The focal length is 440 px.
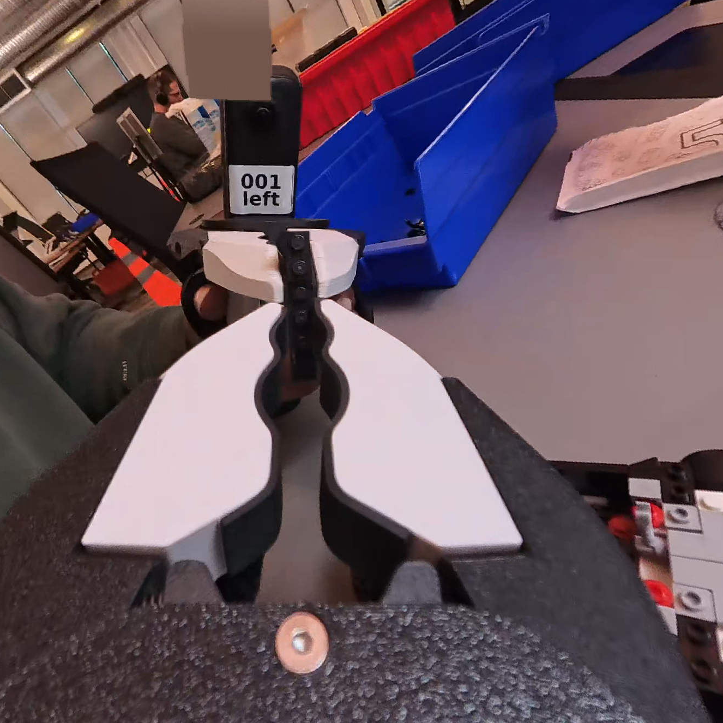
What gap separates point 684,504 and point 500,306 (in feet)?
0.565

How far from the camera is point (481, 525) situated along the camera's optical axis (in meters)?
0.071

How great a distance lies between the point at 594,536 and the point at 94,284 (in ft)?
17.551

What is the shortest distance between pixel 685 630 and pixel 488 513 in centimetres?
9.8

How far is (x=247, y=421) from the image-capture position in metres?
0.083

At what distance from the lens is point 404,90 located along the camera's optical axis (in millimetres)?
519

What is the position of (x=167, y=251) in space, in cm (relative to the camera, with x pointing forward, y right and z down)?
(100.1, -48.4, -27.5)

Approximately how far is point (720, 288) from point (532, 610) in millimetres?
244

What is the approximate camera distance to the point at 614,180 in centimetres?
32.3

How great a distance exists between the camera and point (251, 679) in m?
0.048

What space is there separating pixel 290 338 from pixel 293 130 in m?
0.160

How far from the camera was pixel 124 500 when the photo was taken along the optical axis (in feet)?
0.218

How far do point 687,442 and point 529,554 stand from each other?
0.161 metres

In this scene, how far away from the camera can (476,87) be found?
480mm

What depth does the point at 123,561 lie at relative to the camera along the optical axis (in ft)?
0.195

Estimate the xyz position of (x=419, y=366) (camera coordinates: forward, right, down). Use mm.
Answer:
(103, 12, 0)

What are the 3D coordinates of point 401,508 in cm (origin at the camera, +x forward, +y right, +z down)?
(7.2, 0.5, 2.2)

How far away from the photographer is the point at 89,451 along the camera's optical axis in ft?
0.240
